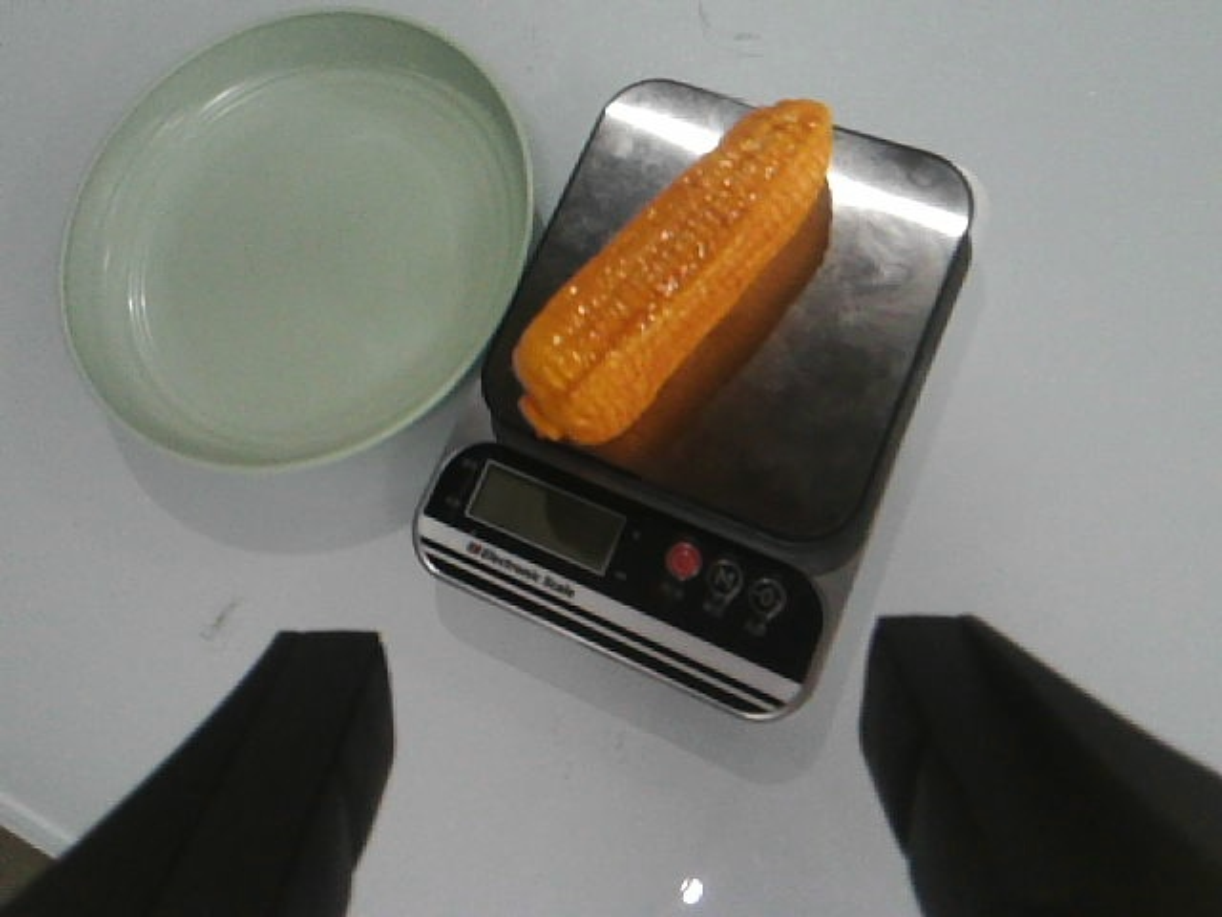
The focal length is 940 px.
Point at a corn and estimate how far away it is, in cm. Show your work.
Pixel: (621, 325)
Endpoints: (534, 428), (814, 101)
Size in the image = √((814 - 534)² + (428 - 101)²) = 430 px
True size ≈ 13.8 cm
Distance = focal length · true size / size in the image = 940 · 13.8 / 430 = 30.2 cm
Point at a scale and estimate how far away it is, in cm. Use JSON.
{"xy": [697, 554], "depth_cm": 31.5}
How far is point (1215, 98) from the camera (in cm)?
35.9
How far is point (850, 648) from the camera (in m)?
0.32
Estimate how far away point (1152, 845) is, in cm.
7.1
